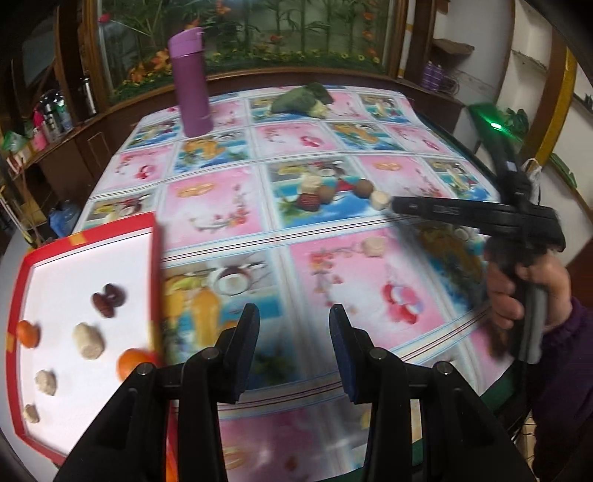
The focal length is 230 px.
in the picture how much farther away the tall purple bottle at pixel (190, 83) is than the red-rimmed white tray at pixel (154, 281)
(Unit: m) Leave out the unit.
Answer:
0.118
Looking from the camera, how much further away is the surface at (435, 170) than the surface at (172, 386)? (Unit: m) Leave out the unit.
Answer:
0.274
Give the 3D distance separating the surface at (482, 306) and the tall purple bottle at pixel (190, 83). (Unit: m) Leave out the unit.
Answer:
0.540
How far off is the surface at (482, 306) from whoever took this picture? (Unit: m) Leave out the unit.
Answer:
0.182
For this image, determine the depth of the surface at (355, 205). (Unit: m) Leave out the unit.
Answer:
0.265
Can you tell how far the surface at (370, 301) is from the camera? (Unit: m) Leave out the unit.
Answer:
0.192
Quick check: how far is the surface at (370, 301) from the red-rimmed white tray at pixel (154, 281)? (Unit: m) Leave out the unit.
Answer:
0.193
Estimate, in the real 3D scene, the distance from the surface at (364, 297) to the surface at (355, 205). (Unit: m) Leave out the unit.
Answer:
0.120
